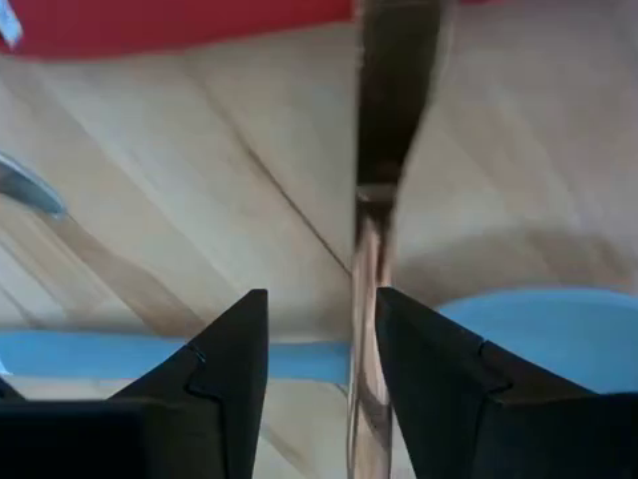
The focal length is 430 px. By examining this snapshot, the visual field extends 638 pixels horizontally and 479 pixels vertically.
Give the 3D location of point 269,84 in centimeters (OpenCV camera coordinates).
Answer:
(-1.4, -4.3, 12.0)

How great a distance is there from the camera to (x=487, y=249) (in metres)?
0.132

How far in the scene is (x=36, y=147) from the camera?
140 mm

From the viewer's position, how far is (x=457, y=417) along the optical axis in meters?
0.070

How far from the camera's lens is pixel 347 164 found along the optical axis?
12.7cm

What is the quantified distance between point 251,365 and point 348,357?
3.07 inches

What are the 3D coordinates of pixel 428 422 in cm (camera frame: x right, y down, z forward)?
(2.0, 3.3, 8.0)

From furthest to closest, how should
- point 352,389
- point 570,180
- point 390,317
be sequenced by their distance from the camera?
point 352,389 → point 570,180 → point 390,317

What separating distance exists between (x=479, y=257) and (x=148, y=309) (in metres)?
0.121

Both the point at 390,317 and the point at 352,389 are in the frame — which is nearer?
the point at 390,317

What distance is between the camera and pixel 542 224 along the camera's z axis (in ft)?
0.414

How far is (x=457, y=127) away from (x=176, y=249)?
0.326 ft

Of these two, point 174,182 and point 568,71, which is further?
point 174,182

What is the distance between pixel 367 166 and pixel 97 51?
0.082 m

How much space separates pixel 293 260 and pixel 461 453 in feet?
0.281

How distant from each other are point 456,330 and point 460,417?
0.018 metres

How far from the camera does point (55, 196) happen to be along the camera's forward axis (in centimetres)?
14.7

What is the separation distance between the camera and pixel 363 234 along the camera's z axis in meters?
0.135

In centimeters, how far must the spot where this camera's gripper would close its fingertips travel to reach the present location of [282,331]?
5.5

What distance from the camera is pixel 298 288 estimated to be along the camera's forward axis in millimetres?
149

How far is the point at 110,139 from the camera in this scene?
0.135m

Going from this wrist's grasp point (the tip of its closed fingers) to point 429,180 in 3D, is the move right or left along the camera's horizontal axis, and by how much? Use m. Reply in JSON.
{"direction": "right", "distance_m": 0.029}

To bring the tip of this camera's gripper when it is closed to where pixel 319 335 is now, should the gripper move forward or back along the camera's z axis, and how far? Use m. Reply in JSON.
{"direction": "forward", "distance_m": 0.047}

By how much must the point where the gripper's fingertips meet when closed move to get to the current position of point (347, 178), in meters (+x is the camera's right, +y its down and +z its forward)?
(0.005, -0.035, 0.019)

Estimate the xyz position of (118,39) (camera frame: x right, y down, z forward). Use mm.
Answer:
(-54, -54, 112)

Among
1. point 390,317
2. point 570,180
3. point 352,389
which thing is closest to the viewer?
point 390,317

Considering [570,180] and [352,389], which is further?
[352,389]
